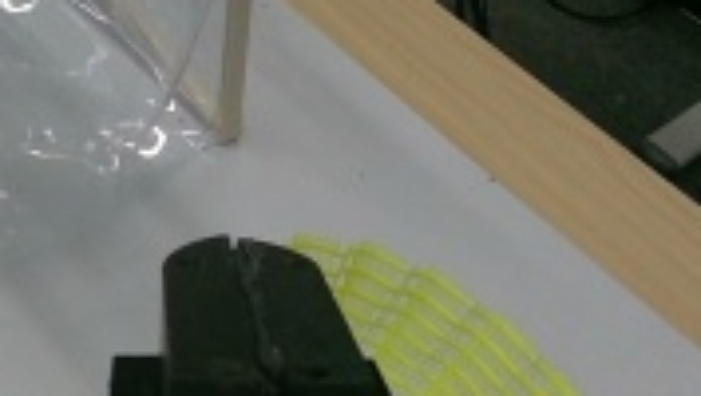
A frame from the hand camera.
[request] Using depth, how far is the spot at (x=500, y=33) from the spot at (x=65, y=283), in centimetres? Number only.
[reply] 131.3
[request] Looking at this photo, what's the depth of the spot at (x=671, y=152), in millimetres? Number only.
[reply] 1410
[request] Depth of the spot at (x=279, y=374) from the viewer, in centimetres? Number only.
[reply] 8.3
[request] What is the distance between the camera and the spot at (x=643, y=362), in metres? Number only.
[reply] 0.363
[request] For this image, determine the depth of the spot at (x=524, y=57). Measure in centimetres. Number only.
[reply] 151.9
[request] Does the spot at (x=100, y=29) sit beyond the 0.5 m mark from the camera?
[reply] no
